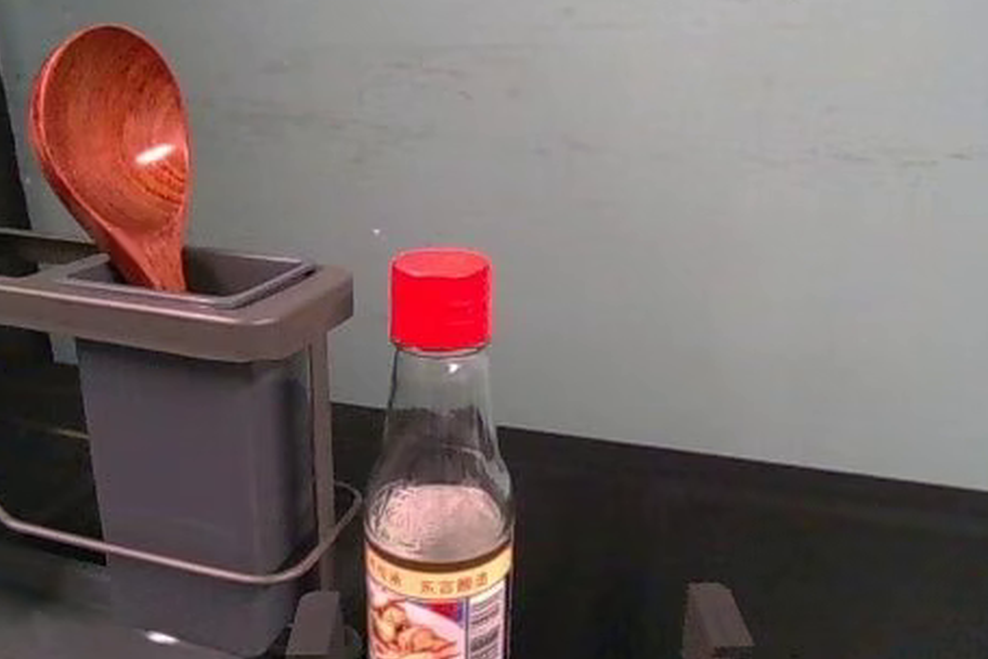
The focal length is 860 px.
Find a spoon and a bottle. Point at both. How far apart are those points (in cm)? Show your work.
Spoon: pixel (115, 154), depth ≈ 26.9 cm
Bottle: pixel (438, 562), depth ≈ 24.6 cm
Offset in the image plane ≈ 15.9 cm
Depth offset = 26.9 − 24.6 = 2.3 cm
Straight-line distance = √(offset in the image plane² + depth offset²) = √(15.9² + 2.3²) = 16.1 cm
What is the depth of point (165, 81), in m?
0.285
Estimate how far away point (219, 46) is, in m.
0.823
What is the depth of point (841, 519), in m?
0.427
